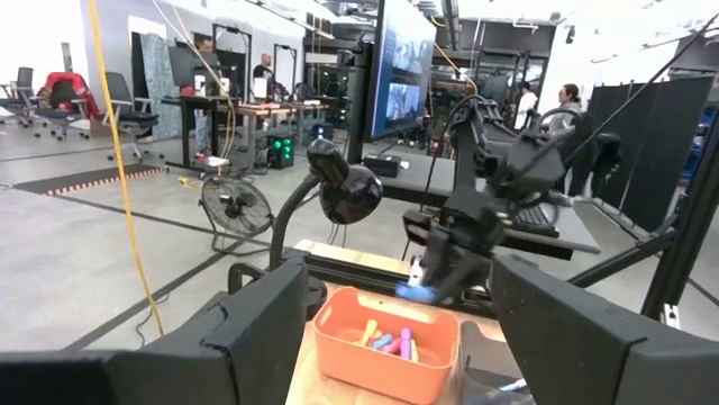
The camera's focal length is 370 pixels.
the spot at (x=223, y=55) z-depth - 5.332 metres
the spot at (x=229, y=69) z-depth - 5.237 metres
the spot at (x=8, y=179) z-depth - 3.718 metres
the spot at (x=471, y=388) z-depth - 0.525 metres
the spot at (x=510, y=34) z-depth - 5.818 metres
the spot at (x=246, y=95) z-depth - 5.282 metres
